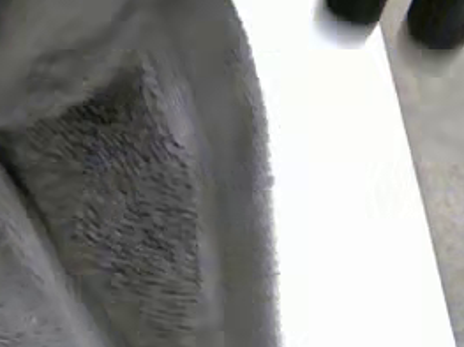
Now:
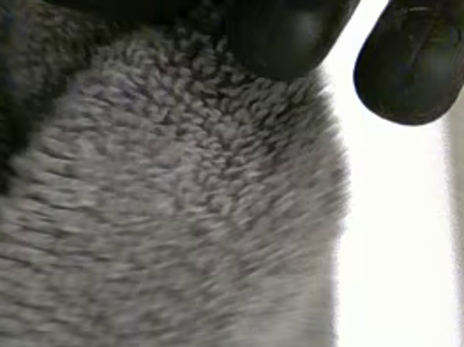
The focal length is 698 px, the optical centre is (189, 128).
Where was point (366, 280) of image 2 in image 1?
[316, 213]
